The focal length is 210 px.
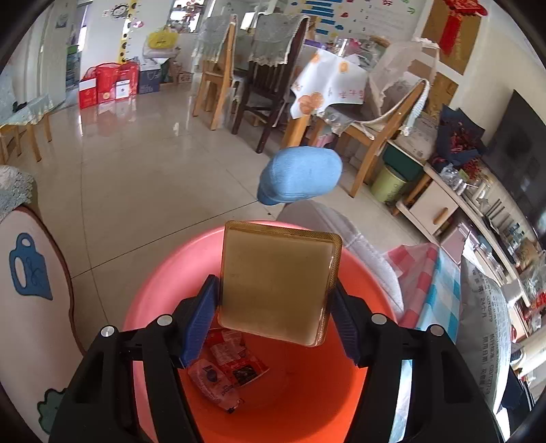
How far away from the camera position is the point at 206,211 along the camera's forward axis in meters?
0.892

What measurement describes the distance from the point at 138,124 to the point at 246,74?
37.23 inches

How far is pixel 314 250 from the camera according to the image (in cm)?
9.6

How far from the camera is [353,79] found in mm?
901

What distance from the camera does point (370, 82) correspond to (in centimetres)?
86.7

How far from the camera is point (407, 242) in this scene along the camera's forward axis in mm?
1177

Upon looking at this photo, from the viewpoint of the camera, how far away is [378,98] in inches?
32.67

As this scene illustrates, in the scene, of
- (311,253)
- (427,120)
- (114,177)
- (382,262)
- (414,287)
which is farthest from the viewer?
(427,120)

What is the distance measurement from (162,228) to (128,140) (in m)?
0.887

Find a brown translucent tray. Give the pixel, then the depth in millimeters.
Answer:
[278,283], 98 millimeters

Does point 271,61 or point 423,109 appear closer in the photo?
point 271,61

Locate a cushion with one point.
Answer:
(31, 273)

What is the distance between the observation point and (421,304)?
0.249 m

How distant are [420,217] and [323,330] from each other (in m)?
1.453

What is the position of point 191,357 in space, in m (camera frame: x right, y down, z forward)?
(-0.033, 0.052, 0.066)

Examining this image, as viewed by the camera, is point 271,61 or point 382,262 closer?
point 382,262

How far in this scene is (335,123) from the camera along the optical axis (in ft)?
3.735

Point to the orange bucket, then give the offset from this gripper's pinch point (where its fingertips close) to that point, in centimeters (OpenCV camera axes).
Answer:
(348, 392), offset (7.6, 13.6, 2.3)

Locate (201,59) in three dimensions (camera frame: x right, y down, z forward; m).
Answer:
(-0.533, -1.225, 1.112)

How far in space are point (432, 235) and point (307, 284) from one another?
1494 mm
